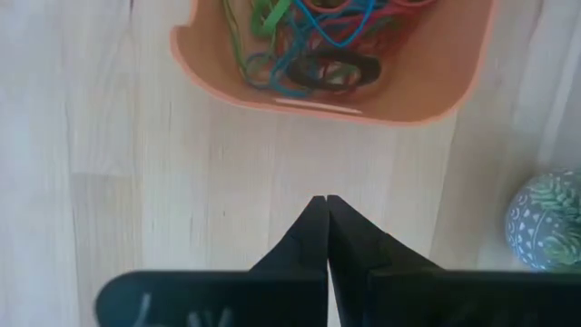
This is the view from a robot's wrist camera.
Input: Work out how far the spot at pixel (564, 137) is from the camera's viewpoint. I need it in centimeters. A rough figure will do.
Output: Approximately 25 centimeters
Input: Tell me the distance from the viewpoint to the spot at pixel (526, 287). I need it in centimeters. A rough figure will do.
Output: Approximately 3 centimeters
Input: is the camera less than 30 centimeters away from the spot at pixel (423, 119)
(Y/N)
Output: Y
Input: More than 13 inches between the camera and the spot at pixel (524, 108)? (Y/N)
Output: N
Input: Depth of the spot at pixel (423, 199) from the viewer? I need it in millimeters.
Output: Approximately 241 millimeters
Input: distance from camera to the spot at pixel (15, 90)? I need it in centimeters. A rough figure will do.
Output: Approximately 19 centimeters
